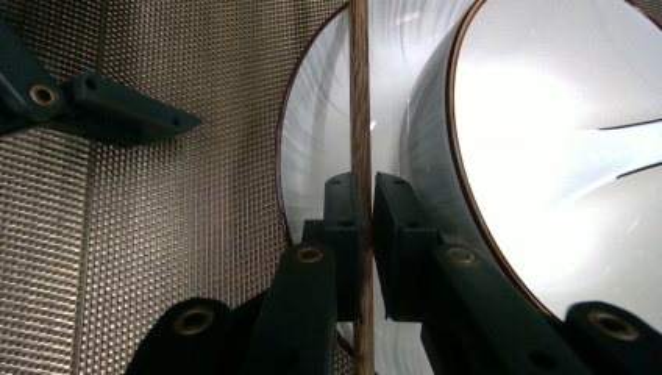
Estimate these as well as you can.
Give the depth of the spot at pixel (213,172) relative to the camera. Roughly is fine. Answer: Around 135 mm
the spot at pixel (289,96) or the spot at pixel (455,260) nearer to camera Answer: The spot at pixel (455,260)
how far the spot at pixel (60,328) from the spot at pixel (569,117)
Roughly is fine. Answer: Around 190 mm
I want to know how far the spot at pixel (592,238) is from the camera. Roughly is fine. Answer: Around 120 mm
